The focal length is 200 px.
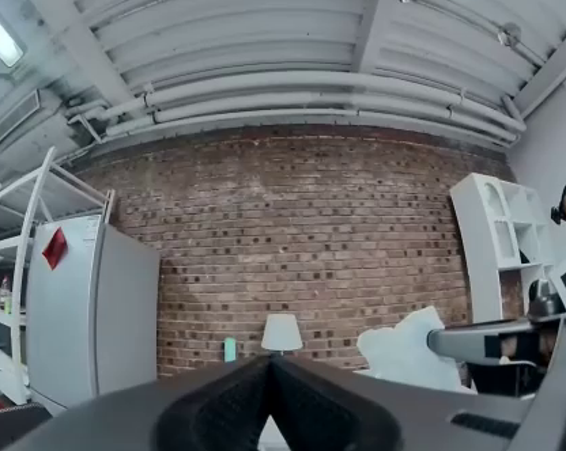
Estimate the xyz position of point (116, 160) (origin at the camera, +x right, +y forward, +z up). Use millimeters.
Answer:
(-1456, 1496, 631)

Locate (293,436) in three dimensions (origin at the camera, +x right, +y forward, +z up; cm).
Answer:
(0.7, 6.9, -10.2)

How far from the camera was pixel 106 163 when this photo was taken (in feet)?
4.88

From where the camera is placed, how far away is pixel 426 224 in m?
1.36

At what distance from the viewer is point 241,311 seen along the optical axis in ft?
3.62

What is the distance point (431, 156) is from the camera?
63.37 inches

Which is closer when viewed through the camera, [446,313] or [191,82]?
[446,313]

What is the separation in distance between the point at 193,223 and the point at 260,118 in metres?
0.99

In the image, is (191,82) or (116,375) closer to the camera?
(116,375)

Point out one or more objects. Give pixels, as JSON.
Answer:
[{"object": "paper", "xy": [404, 344]}]

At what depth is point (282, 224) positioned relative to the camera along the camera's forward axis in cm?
130.8

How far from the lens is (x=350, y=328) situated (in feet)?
3.57

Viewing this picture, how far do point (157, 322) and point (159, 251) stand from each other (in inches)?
18.31

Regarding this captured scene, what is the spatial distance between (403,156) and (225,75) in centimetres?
156.6

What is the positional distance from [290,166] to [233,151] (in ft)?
1.47

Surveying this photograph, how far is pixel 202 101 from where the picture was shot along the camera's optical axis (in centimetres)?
137.5

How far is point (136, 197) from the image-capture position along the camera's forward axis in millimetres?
1359

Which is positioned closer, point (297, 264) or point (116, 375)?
point (116, 375)
